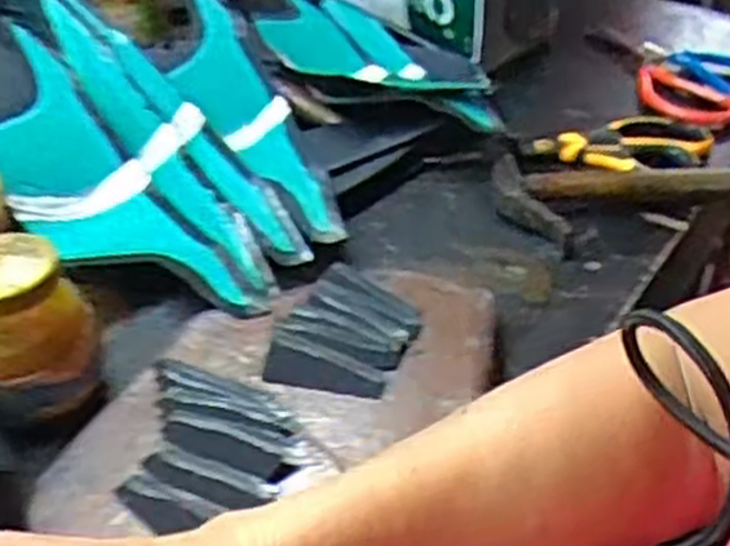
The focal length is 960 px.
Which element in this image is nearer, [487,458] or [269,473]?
[487,458]

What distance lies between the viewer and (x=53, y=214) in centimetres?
62.2

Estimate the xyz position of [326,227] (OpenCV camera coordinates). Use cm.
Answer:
(-2.3, -2.8, 59.4)

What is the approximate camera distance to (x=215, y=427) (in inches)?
18.94

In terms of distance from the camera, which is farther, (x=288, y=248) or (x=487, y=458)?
(x=288, y=248)

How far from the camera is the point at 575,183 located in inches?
25.24

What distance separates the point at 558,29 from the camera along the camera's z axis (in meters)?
0.826

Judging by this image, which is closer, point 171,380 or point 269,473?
point 269,473

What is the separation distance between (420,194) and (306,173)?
0.273 feet

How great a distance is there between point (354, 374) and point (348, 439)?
0.043m

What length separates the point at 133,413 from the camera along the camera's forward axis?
496 mm

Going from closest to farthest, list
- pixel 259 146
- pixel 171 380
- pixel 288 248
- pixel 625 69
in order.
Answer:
pixel 171 380 → pixel 288 248 → pixel 259 146 → pixel 625 69

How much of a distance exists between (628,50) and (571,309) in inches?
13.83

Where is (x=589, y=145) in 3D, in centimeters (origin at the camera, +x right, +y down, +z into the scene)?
(16.1, -9.1, 68.1)

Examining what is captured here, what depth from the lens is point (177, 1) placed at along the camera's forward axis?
0.833 m

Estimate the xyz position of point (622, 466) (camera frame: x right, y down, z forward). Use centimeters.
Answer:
(9.7, 7.3, 35.9)

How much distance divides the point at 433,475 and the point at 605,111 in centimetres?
49.1

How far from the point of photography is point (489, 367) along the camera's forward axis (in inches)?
20.27

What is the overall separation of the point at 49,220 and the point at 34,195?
19 mm

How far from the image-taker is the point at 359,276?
570mm

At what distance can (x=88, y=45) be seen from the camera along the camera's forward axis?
2.291 feet

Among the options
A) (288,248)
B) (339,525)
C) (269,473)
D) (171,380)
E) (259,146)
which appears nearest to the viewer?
(339,525)

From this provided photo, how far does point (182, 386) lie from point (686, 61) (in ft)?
1.658
